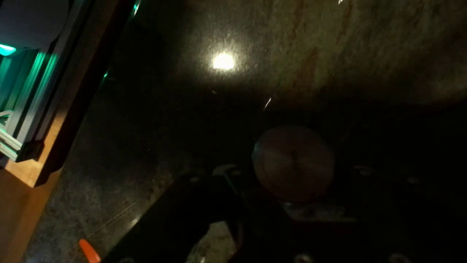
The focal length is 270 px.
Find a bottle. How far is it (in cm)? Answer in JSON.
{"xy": [293, 163], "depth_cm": 14.3}
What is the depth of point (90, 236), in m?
0.44
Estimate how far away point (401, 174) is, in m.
0.35
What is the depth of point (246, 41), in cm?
35.5
